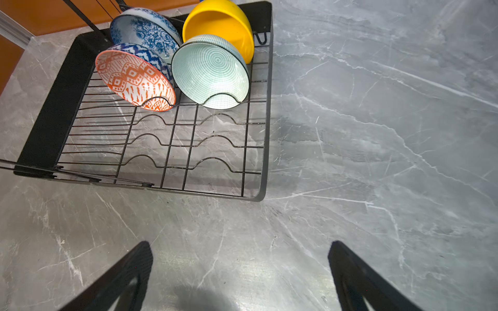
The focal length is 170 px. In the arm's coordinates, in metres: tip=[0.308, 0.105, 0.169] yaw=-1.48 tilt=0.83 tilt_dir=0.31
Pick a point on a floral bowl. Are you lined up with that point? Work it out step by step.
Floral bowl: at (151, 30)
Going straight down, the gripper lands at: (267, 229)
Offset right in the picture ≈ -0.189 m
Offset up in the picture ≈ 0.320 m
Picture right, in the arm's axes = (cos(yaw), sin(yaw)) = (cos(-1.48), sin(-1.48)) = (0.091, -0.996)
Picture up, in the arm's axes = (-sin(yaw), cos(yaw)) = (0.996, 0.091)
Move = offset right · picture right + offset up · picture up = -0.189 · (0.091, -0.996) + 0.320 · (0.996, 0.091) = (0.302, 0.217) m
New position = tip + move = (0.308, 0.105) + (0.302, 0.217) = (0.610, 0.322) m
Length of the move = √(0.302² + 0.217²) = 0.372 m
Lined up (within 0.02 m)? 0.372 ≥ 0.02, so no
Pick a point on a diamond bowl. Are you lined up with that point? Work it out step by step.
Diamond bowl: at (135, 78)
Going straight down, the gripper lands at: (267, 229)
Offset right in the picture ≈ -0.224 m
Offset up in the picture ≈ 0.241 m
Picture right, in the arm's axes = (cos(yaw), sin(yaw)) = (cos(-1.48), sin(-1.48)) = (0.091, -0.996)
Picture up, in the arm's axes = (-sin(yaw), cos(yaw)) = (0.996, 0.091)
Move = offset right · picture right + offset up · picture up = -0.224 · (0.091, -0.996) + 0.241 · (0.996, 0.091) = (0.220, 0.245) m
New position = tip + move = (0.308, 0.105) + (0.220, 0.245) = (0.528, 0.350) m
Length of the move = √(0.220² + 0.245²) = 0.329 m
Lined up (within 0.02 m)? 0.329 ≥ 0.02, so no
